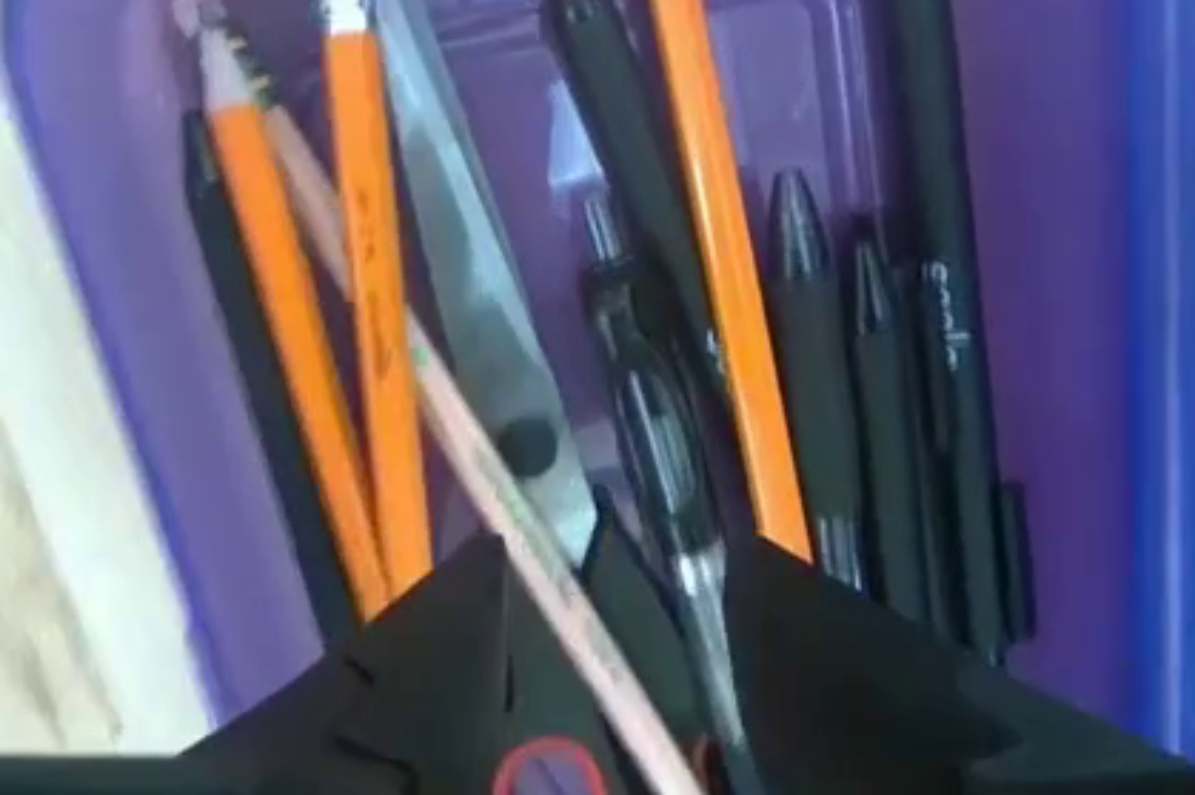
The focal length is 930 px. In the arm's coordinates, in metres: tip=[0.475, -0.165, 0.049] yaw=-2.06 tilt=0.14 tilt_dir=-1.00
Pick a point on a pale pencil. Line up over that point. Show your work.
Pale pencil: at (457, 431)
Spot straight below the gripper: (576, 455)
Gap right in the image ~ -0.020 m
Gap up in the image ~ 0.005 m
Image right, in the arm's axes = (cos(yaw), sin(yaw)) = (cos(-2.06), sin(-2.06)) = (-0.470, -0.883)
Image up, in the arm's axes = (-sin(yaw), cos(yaw)) = (0.883, -0.470)
Move = gap right * image right + gap up * image up = -0.020 * (-0.470, -0.883) + 0.005 * (0.883, -0.470) = (0.014, 0.015) m
New position = tip + move = (0.475, -0.165) + (0.014, 0.015) = (0.489, -0.150) m
Length of the move = sqrt(0.014**2 + 0.015**2) = 0.021 m
Lined up already (within 0.02 m)? 0.021 >= 0.02, so no
